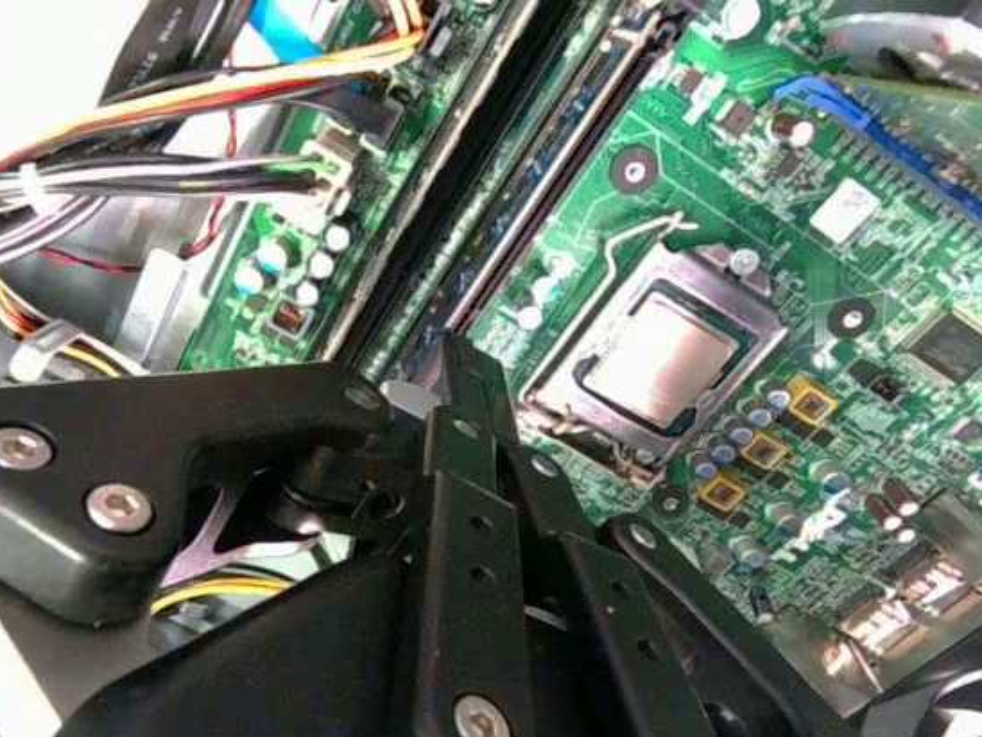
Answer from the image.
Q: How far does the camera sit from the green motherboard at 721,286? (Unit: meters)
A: 0.186m
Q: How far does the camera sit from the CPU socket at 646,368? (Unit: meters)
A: 0.200m
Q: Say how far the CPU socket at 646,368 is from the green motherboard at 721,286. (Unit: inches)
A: 1.1in
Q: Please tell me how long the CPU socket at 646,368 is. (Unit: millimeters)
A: 66mm
